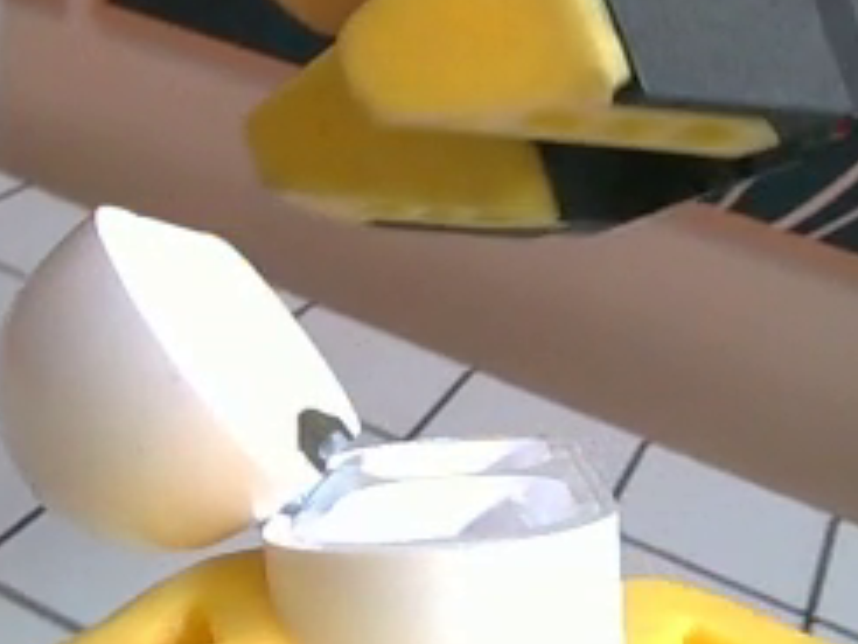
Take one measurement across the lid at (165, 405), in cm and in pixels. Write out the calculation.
True span ~ 1.9 cm
Endpoints: (46, 262), (259, 517)
Apparent span = sqrt((259 - 46)**2 + (517 - 262)**2) = 332 px
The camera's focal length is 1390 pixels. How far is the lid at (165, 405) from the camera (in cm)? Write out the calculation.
Depth = focal length * true span / apparent span = 1390 * 1.9 / 332 = 8.0 cm
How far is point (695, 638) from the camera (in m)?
0.081
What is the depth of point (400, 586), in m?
0.073
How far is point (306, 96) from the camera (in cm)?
25.6
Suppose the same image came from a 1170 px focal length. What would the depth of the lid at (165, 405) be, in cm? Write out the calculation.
Depth = focal length * true span / apparent span = 1170 * 1.9 / 332 = 6.7 cm
